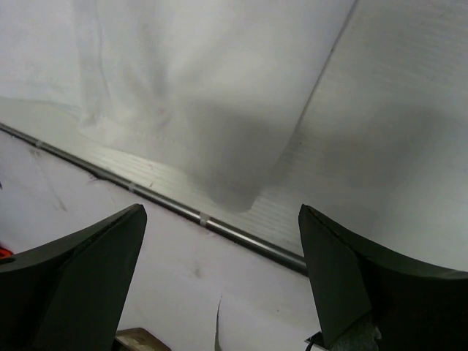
fingertips to the metal rail at (168, 201) along approach axis: 41 mm
the metal rail at (168, 201) L/R: Left
